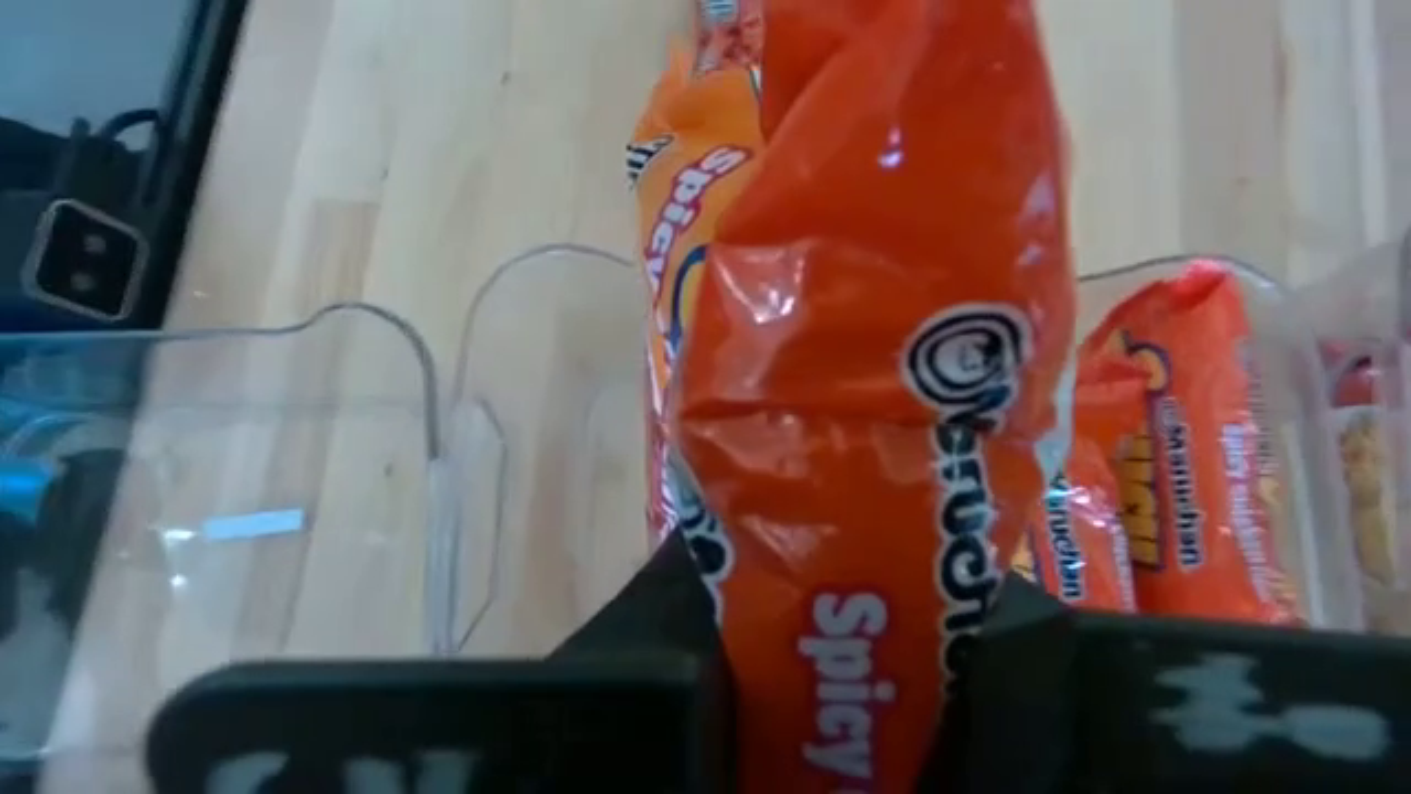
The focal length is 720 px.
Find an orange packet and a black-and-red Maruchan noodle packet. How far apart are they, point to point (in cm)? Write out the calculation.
Orange packet: at (1198, 462), depth ≈ 19.6 cm
Black-and-red Maruchan noodle packet: at (874, 384), depth ≈ 6.1 cm
Gap in the image plane ≈ 12.4 cm
Depth gap = 19.6 − 6.1 = 13.5 cm
Straight-line distance = √(gap in the image plane² + depth gap²) = √(12.4² + 13.5²) = 18.3 cm
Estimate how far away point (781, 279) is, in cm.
6.2
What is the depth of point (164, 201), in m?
0.33
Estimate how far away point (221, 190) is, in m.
0.34
